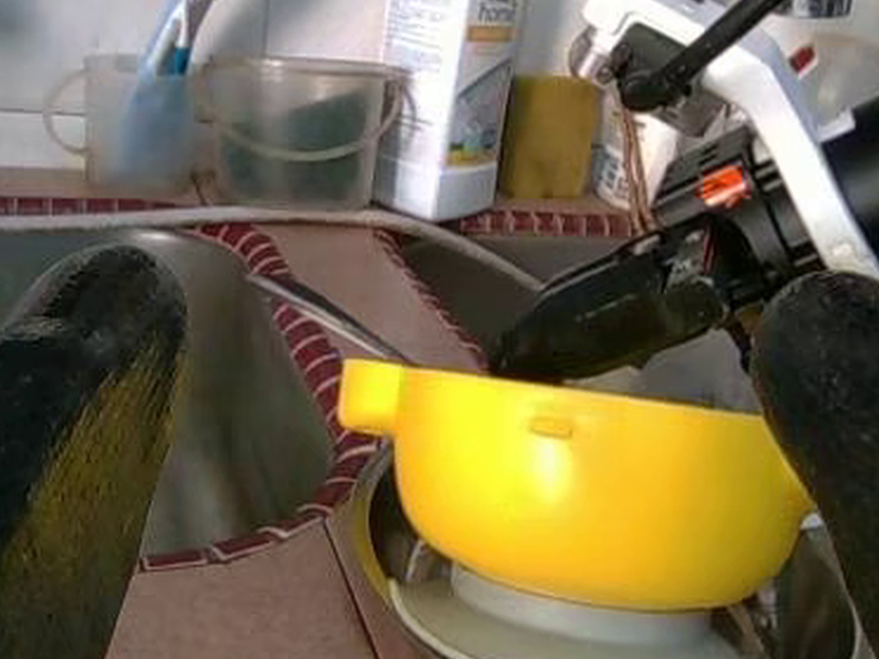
What's the distance from my viewpoint to the bowl @ (568, 494)?
[a] 33.8 inches
[b] 8.4 inches
[c] 16.8 inches
[d] 67.9 inches
Answer: b
would the bowl @ (568, 494) be more than 3 inches across
[a] Yes
[b] No
Answer: b
Longest visible extent of the bowl @ (568, 494)?
[a] 6.6 inches
[b] 2.3 inches
[c] 3.9 inches
Answer: c
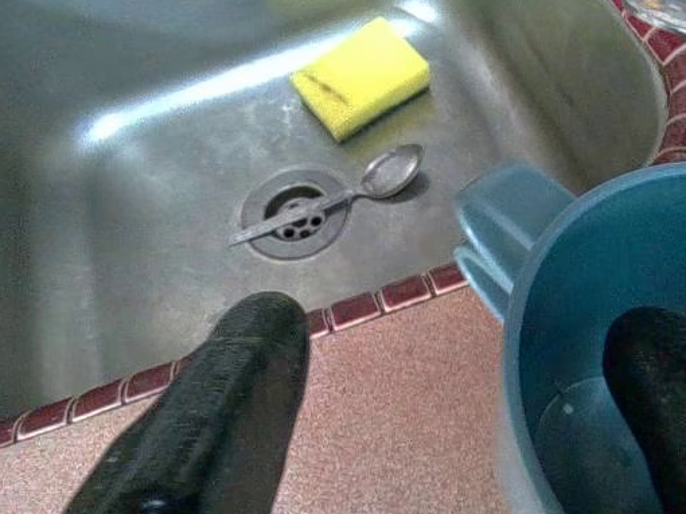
What's the distance from my viewpoint to the sponge @ (373, 70)?
[a] 17.3 inches
[b] 33.8 inches
Answer: a
would the sponge @ (373, 70) be more than 8.1 inches across
[a] No
[b] Yes
Answer: a
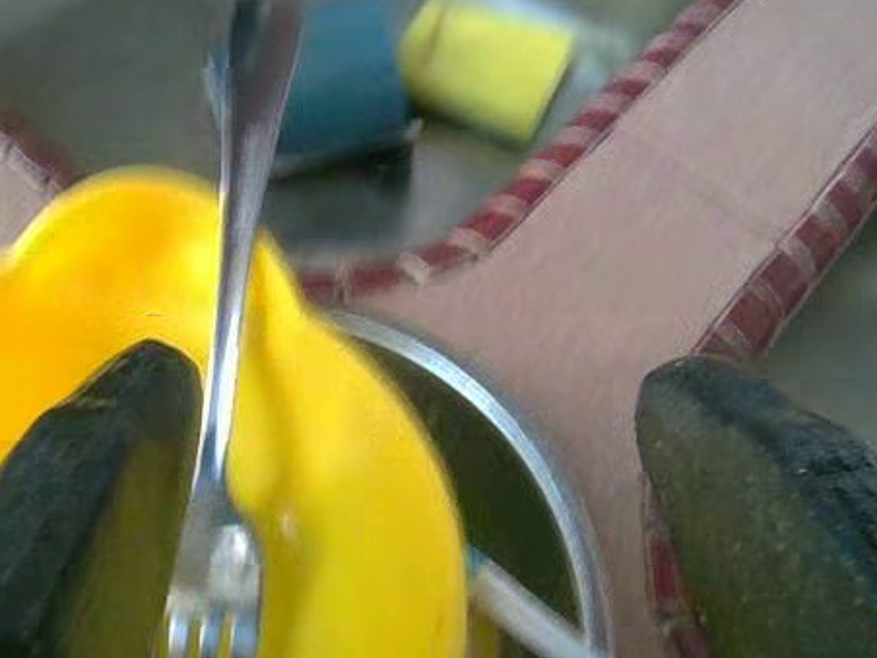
What's the distance from my viewpoint to the yellow sponge @ (487, 66)?
[a] 18.1 inches
[b] 66.1 inches
[c] 27.9 inches
[d] 42.9 inches
Answer: a
would the yellow sponge @ (487, 66) be more than 7.9 inches across
[a] No
[b] Yes
Answer: a
